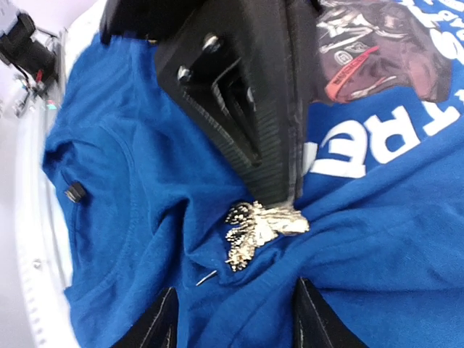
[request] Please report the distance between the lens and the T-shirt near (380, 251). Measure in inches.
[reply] roughly 3.4 in
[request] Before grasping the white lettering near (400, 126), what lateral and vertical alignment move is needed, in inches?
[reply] right: 3.5 in, up: 2.4 in
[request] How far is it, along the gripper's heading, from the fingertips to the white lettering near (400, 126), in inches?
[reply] roughly 1.7 in
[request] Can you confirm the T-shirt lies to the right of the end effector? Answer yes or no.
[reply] yes
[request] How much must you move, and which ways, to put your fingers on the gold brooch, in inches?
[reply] right: 0.5 in, up: 1.0 in, forward: 0.7 in
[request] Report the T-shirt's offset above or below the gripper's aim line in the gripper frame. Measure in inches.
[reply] up: 0.8 in
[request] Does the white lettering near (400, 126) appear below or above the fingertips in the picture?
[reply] above
